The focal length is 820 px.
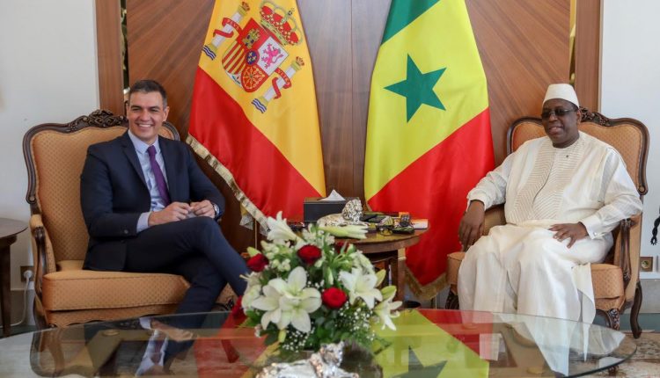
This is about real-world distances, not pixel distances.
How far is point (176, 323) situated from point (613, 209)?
6.79ft

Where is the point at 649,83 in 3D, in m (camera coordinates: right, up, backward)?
(1.75, 0.57, -4.47)

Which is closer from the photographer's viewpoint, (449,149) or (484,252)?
(484,252)

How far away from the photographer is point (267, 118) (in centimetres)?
433

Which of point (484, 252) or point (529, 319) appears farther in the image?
point (484, 252)

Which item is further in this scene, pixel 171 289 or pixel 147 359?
pixel 171 289

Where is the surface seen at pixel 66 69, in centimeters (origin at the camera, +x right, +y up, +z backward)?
(-141, 64, -439)

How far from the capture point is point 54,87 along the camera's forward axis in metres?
4.39

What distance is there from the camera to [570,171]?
3963 mm

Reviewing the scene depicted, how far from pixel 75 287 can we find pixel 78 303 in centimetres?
7

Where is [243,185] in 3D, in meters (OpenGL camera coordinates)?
(-0.46, 0.02, -4.34)

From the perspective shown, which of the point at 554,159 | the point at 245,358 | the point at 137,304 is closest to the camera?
the point at 245,358

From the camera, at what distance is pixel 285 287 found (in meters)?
1.90

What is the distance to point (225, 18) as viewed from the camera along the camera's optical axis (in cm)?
428

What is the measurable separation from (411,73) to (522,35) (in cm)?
67

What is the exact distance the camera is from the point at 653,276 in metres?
4.58

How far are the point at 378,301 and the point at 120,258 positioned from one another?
1.75m

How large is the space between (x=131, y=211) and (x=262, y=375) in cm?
187

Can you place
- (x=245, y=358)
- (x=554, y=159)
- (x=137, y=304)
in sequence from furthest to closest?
(x=554, y=159) > (x=137, y=304) > (x=245, y=358)

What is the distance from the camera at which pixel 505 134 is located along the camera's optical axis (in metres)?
4.55

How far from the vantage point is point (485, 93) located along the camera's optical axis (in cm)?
434

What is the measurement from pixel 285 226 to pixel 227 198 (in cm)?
260

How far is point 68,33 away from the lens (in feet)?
14.3
